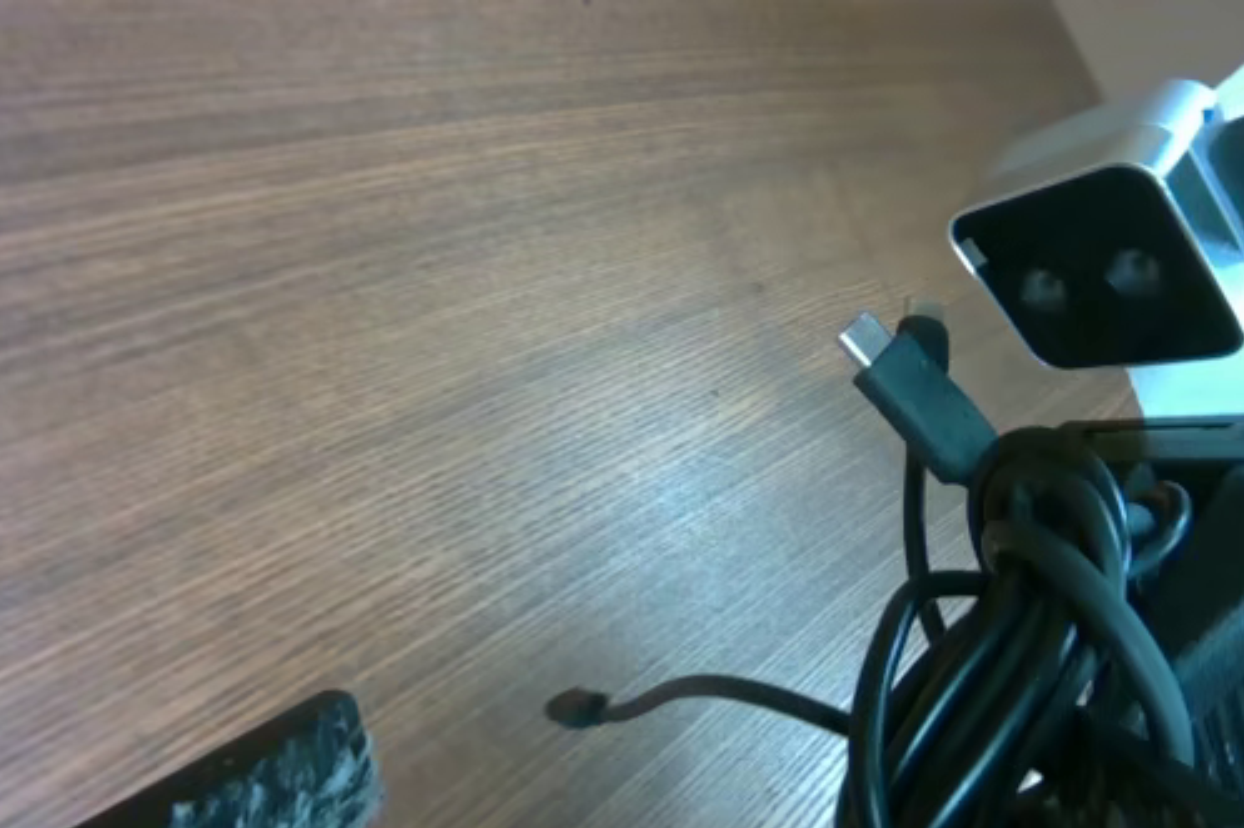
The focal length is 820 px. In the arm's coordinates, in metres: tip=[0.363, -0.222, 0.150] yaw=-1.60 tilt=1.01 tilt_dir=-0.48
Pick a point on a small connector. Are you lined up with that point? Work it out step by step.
Small connector: at (904, 383)
Going straight down, the gripper lands at: (366, 771)
Gap right in the picture ≈ 0.031 m
Gap up in the picture ≈ 0.055 m
Picture right, in the arm's axes = (cos(yaw), sin(yaw)) = (cos(-1.60), sin(-1.60)) = (-0.029, -1.000)
Picture up, in the arm's axes = (-sin(yaw), cos(yaw)) = (1.000, -0.029)
Move = gap right · picture right + gap up · picture up = 0.031 · (-0.029, -1.000) + 0.055 · (1.000, -0.029) = (0.054, -0.033) m
Goal = tip + move = (0.363, -0.222) + (0.054, -0.033) = (0.417, -0.255) m
Distance to move = √(0.054² + (-0.033)²) = 0.063 m
Lined up (within 0.02 m)? 0.063 ≥ 0.02, so no
